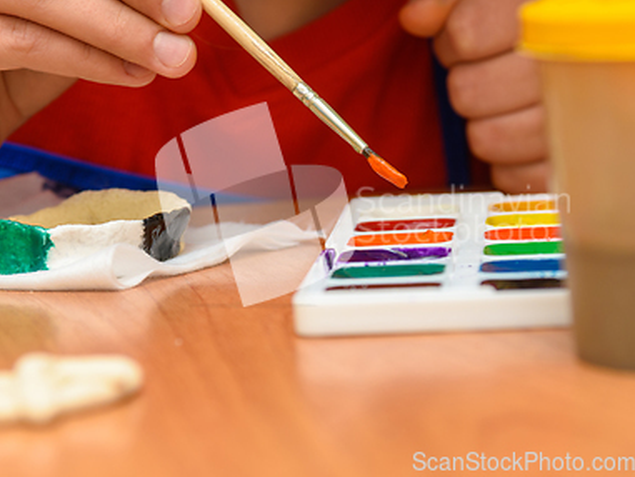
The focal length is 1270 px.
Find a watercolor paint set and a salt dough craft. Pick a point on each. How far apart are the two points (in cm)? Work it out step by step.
Watercolor paint set: pixel (437, 267), depth ≈ 44.5 cm
Salt dough craft: pixel (70, 232), depth ≈ 48.2 cm
Difference in the image plane ≈ 13.7 cm
Depth difference = 48.2 - 44.5 = 3.7 cm
Total distance = sqrt(difference in the image plane^2 + depth difference^2) = sqrt(13.7^2 + 3.7^2) = 14.2 cm
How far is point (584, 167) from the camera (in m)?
0.378
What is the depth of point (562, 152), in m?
0.383
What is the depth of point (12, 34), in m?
0.499
